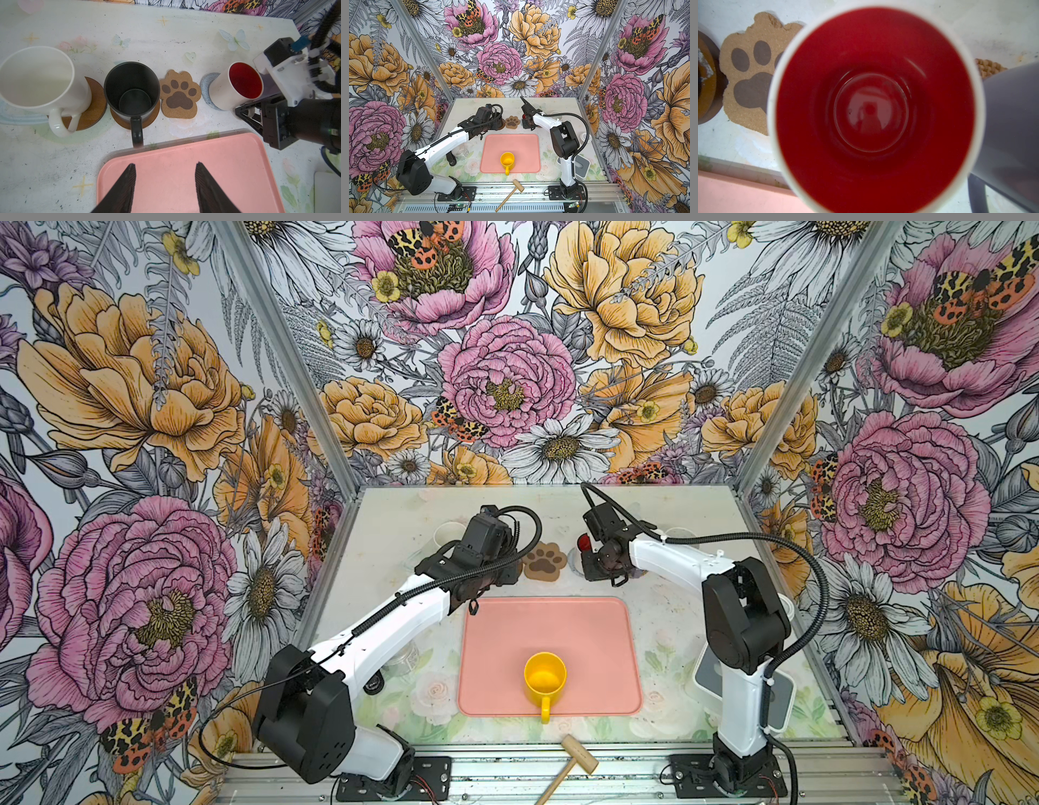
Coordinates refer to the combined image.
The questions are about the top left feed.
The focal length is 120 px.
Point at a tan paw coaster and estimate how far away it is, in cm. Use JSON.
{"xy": [179, 95], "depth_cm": 29.7}
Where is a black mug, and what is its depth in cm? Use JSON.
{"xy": [131, 90], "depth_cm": 26.2}
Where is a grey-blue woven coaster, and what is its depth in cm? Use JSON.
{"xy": [206, 88], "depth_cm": 31.7}
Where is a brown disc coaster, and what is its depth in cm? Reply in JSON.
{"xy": [95, 103], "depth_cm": 24.8}
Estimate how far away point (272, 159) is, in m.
0.307
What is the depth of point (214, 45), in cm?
37.9
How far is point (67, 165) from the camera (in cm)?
21.9
